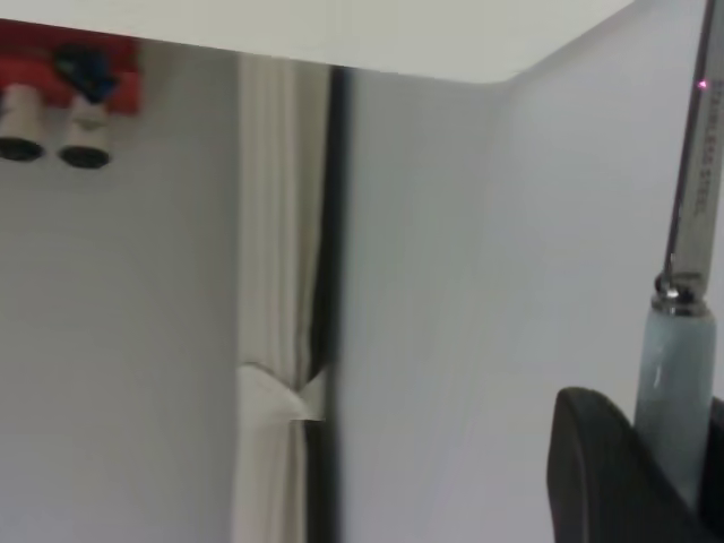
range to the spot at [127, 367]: 142.7 cm
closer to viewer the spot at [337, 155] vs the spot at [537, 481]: the spot at [537, 481]
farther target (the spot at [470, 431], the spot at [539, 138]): the spot at [470, 431]
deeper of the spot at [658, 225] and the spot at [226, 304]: the spot at [226, 304]
